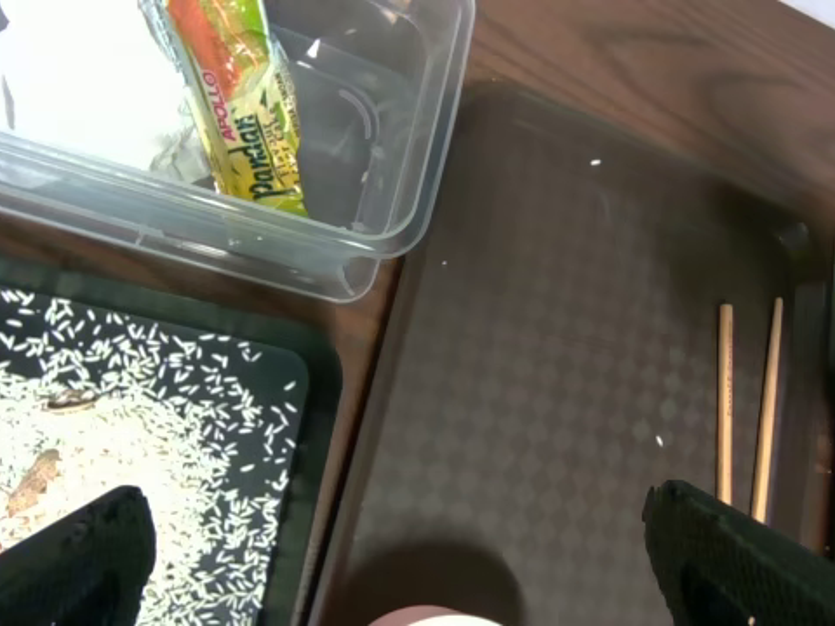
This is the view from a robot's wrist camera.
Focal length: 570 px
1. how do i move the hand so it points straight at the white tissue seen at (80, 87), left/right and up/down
153 millimetres to the left, 51 millimetres up
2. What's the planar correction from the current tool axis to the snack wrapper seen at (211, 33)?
84 millimetres to the left, 74 millimetres up
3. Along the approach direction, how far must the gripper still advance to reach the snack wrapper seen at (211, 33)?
215 millimetres
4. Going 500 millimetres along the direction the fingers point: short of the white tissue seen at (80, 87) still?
No
